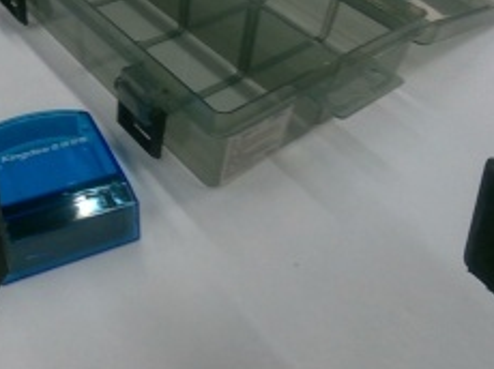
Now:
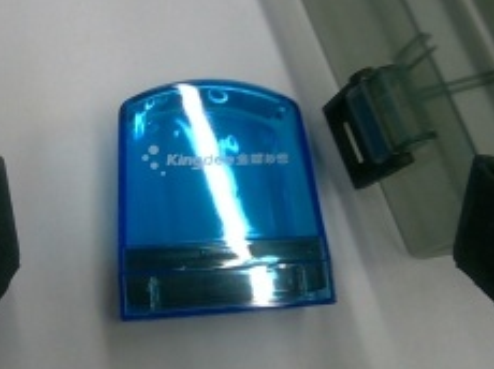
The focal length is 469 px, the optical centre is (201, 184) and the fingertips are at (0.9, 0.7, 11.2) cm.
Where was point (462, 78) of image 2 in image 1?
[213, 84]
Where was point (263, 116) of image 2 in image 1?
[65, 123]
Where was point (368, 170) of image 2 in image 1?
[153, 139]
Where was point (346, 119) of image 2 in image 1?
[132, 119]
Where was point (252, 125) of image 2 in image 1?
[58, 129]
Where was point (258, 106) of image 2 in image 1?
[61, 119]
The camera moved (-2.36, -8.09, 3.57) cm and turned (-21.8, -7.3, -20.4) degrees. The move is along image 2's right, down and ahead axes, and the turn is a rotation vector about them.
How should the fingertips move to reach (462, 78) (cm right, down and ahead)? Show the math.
Match in image 1: (213, 84)
Lens distortion: small
With the camera's turn undone = (213, 84) rotated by (21.8, 7.3, 20.4) degrees = (357, -105)
Parallax in y = -105 - 78 = -183 px
Pixels from centre = -105 - 184 = -289 px
Depth = (focal length * move down - pixels from centre * move ahead) / parallax = (469 * (-8.09) - (-289) * 3.57) / (-183) = (-3794.21 - (-1031.73)) / (-183) = -2762.48 / (-183) = 15.1 cm
Right of the camera = (x - centre x) * depth / focal length = (462 - 201) * 15.1 / 469 = 8.4 cm
Down from the camera = (y - centre y) * depth / focal length = (78 - 184) * 15.1 / 469 = -3.4 cm
Offset = (right, down, depth) - fingertips = (8.4, -3.4, 15.1) - (0.9, 0.7, 11.2) = (7.5, -4.1, 3.9) cm
Would closing now pinch that exact spot? no
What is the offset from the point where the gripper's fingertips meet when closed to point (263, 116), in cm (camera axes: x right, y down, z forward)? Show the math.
Match in image 1: (65, 123)
Lens distortion: small
With the camera's turn undone = (65, 123) rotated by (21.8, 7.3, 20.4) degrees = (179, -111)
Parallax in y = -111 - 116 = -227 px
Pixels from centre = -111 - 184 = -295 px
Depth = (focal length * move down - pixels from centre * move ahead) / parallax = (469 * (-8.09) - (-295) * 3.57) / (-227) = (-3794.21 - (-1053.15)) / (-227) = -2741.06 / (-227) = 12.1 cm
Right of the camera = (x - centre x) * depth / focal length = (263 - 201) * 12.1 / 469 = 1.6 cm
Down from the camera = (y - centre y) * depth / focal length = (116 - 184) * 12.1 / 469 = -1.8 cm
Offset = (right, down, depth) - fingertips = (1.6, -1.8, 12.1) - (0.9, 0.7, 11.2) = (0.7, -2.5, 0.9) cm
Would closing now pinch that exact spot? no
